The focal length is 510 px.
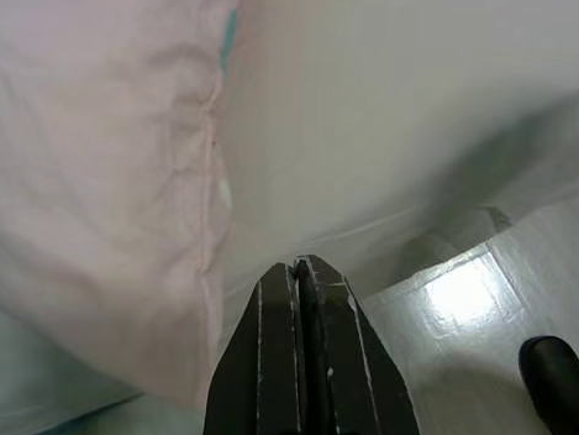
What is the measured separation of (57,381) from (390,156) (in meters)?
0.250

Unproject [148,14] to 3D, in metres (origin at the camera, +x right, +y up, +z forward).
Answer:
(-0.060, 0.085, 0.208)

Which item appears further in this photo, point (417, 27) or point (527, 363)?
point (527, 363)

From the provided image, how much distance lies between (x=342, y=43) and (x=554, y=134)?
13.9 centimetres

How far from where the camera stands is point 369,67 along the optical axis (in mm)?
297

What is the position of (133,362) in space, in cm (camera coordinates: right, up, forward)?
(-6.6, -6.1, 20.7)

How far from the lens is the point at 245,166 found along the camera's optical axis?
298mm

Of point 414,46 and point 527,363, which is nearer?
point 414,46

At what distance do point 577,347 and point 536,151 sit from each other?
1.598 feet

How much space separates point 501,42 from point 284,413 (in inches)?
11.29

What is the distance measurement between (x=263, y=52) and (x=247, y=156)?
0.208 ft

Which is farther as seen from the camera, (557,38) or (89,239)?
(557,38)

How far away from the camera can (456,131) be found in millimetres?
298

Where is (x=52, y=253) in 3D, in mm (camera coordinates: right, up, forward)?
(-95, -15, 193)

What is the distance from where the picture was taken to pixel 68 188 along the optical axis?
0.193 metres

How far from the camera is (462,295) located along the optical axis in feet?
2.347

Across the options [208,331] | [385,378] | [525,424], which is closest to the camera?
[385,378]

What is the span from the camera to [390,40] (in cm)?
29.8

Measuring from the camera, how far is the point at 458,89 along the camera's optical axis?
0.969 ft

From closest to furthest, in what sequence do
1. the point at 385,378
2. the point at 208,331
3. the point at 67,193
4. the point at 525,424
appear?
the point at 385,378
the point at 67,193
the point at 208,331
the point at 525,424

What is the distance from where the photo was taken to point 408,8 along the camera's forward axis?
29.9cm

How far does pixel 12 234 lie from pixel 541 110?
0.941 feet

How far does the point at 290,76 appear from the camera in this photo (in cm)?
29.9
